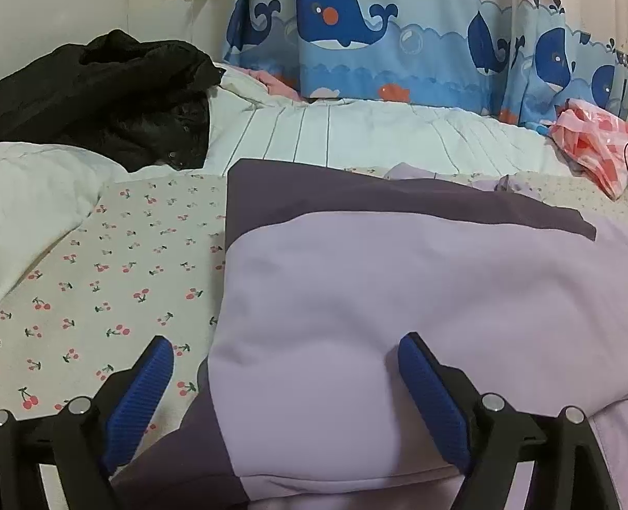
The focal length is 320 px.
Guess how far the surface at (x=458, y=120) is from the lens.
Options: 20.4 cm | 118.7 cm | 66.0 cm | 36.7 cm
66.0 cm
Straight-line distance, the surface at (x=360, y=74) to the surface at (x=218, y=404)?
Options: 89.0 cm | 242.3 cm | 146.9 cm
89.0 cm
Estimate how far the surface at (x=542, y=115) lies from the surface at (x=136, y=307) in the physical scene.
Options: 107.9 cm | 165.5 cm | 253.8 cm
107.9 cm
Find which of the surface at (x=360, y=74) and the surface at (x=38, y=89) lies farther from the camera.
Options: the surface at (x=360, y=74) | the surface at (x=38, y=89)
the surface at (x=360, y=74)
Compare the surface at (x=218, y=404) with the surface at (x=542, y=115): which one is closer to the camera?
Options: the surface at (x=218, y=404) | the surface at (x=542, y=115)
the surface at (x=218, y=404)
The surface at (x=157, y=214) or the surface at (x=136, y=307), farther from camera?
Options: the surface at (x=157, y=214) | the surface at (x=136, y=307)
the surface at (x=157, y=214)
